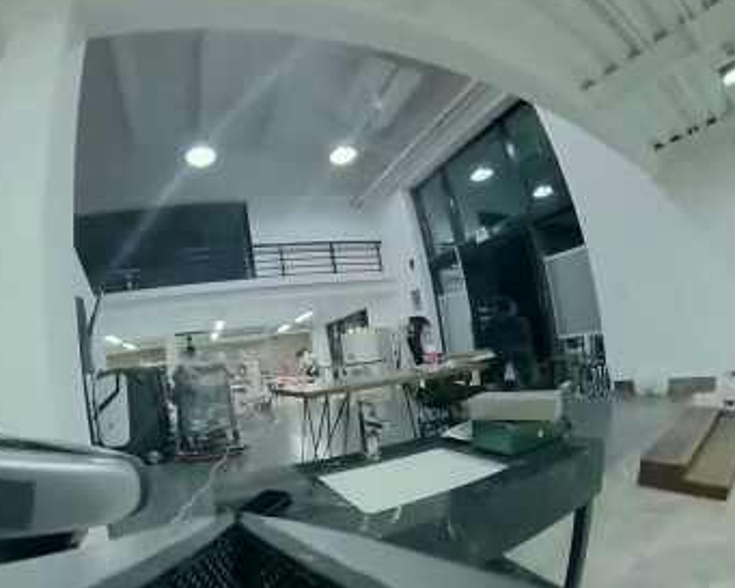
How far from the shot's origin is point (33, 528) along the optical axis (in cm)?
5.0

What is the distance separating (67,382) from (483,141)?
24.217 feet

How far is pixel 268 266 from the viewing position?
6.512 metres

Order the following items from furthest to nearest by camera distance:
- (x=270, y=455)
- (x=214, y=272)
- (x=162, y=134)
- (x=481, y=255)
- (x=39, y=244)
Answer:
1. (x=481, y=255)
2. (x=214, y=272)
3. (x=162, y=134)
4. (x=270, y=455)
5. (x=39, y=244)

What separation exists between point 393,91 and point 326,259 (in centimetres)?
355.2

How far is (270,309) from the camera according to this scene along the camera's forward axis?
20.885 feet

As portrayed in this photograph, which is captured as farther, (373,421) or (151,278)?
(151,278)

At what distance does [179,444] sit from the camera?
2639 mm

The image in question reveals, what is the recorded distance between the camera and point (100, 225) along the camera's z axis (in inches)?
191.15

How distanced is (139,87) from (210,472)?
538.4 cm

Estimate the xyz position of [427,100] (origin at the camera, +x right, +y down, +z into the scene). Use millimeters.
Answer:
(1279, -3564, 6061)

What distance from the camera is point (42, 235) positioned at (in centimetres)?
52.6

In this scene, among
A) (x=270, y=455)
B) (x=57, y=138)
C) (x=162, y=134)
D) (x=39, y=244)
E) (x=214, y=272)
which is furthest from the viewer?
(x=214, y=272)

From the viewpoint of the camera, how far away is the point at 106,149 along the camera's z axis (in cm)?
434.1

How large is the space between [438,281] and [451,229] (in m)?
1.166

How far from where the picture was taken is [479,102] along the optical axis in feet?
19.017

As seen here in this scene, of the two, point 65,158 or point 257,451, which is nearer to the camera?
point 65,158

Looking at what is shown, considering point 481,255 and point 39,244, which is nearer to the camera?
point 39,244

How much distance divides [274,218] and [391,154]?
281.8 centimetres

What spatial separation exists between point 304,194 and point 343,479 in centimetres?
746.9

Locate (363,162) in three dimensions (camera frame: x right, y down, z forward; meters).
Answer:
(0.006, -2.951, 7.477)

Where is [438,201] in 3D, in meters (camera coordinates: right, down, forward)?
(1.615, -2.044, 7.629)

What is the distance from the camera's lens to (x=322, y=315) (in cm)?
701.5
